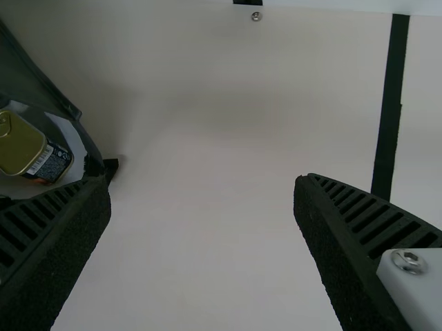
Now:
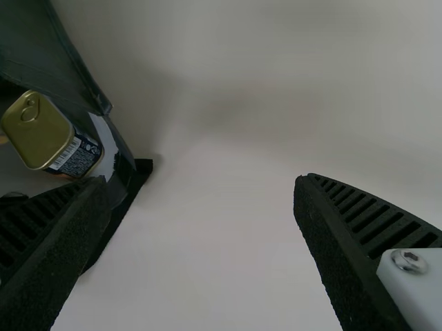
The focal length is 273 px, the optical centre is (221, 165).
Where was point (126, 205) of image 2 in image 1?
hidden
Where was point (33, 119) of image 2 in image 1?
[6, 134]
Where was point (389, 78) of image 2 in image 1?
[295, 77]
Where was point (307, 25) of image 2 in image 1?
[233, 41]
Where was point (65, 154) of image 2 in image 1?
[40, 160]
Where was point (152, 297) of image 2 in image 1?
[128, 272]
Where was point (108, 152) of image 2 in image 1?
[76, 156]
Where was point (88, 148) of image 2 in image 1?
[59, 154]
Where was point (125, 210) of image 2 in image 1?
hidden
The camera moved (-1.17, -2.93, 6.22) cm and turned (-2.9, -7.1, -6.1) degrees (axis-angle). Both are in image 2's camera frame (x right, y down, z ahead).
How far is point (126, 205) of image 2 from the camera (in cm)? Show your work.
Match in image 1: hidden, so can't triangulate
Depth ≈ 27.4 cm
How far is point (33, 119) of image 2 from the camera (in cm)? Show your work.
Match in image 1: (6, 134)
Lens distortion: small
With the camera's turn undone = (6, 134) rotated by (2.9, 7.1, 6.1) degrees = (59, 104)
Disparity in x = 59 − 33 = 26 px
Pixels from centre = 59 − 221 = -162 px
Depth = (focal length × move right − pixels from centre × move ahead) ÷ disparity = (273 × (-1.17) − (-162) × 6.22) ÷ 26 = (-319.41 − (-1007.64)) ÷ 26 = 688.23 ÷ 26 = 26.5 cm
